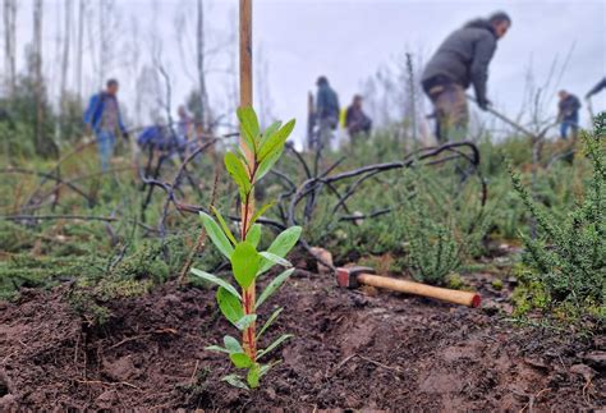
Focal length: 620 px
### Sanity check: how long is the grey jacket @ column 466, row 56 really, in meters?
That's around 0.68 meters.

